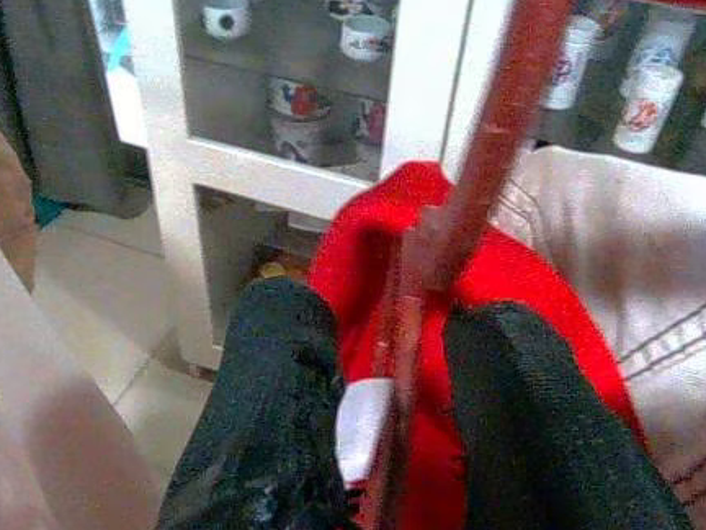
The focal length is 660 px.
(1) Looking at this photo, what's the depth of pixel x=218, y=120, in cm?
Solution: Roughly 80.6cm from the viewpoint.
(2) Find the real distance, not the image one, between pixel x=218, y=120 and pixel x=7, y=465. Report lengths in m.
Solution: My estimate is 0.610m.
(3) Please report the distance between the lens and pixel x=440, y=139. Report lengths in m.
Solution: Roughly 0.651m.
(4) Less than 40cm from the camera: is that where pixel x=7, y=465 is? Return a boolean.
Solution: true
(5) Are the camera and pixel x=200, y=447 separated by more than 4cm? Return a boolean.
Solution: true
